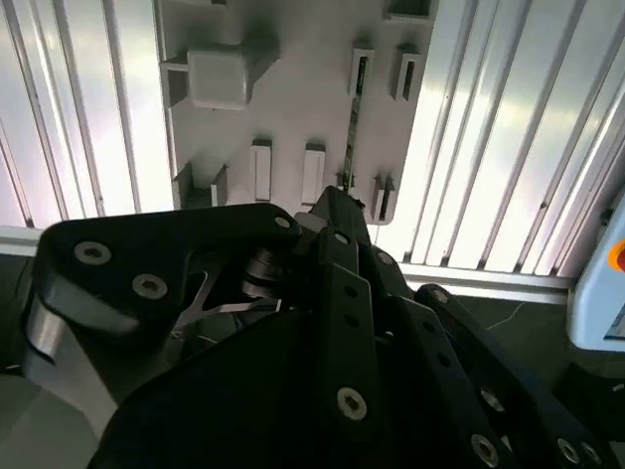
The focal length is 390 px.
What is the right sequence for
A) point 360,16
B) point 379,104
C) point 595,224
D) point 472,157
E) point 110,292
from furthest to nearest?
point 595,224, point 472,157, point 379,104, point 360,16, point 110,292

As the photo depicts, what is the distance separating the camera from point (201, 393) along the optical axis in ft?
0.203

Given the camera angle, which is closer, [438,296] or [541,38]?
[438,296]

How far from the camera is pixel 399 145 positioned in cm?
34.0

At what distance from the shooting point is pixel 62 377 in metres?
0.072

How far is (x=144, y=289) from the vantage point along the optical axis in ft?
0.233

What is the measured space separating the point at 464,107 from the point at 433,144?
3.9cm

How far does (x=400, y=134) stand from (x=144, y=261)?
0.969 ft

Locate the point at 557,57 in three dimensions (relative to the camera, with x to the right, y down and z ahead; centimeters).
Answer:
(19.5, -14.1, 30.8)

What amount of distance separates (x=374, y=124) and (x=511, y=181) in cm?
14.3

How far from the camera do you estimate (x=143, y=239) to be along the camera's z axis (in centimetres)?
8.1

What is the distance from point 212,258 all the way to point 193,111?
270mm

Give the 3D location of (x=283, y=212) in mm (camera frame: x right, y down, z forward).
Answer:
(-9, -7, 119)

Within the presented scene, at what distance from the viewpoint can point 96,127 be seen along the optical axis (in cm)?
34.8

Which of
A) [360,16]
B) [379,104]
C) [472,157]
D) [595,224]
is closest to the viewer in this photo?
[360,16]

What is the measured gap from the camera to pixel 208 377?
0.065 m

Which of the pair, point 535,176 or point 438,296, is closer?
point 438,296

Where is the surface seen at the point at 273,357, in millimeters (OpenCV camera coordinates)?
(-7, 23, 75)

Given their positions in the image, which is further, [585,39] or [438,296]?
[585,39]

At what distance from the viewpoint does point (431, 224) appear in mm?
390

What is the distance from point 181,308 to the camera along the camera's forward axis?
2.87 inches

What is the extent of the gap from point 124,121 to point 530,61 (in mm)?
344
